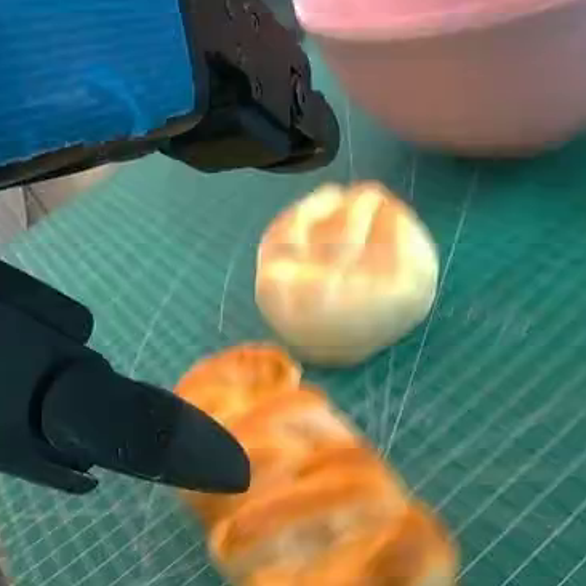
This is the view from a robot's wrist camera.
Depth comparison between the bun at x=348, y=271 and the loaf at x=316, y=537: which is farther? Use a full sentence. Depth comparison of the bun at x=348, y=271 and the loaf at x=316, y=537: the farther is the bun.
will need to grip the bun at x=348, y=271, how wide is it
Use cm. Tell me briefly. Width-wise, the bun at x=348, y=271 comes in at 7.6 cm.
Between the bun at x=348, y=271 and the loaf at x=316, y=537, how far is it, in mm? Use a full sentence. The segment joining the loaf at x=316, y=537 and the bun at x=348, y=271 has a length of 112 mm.
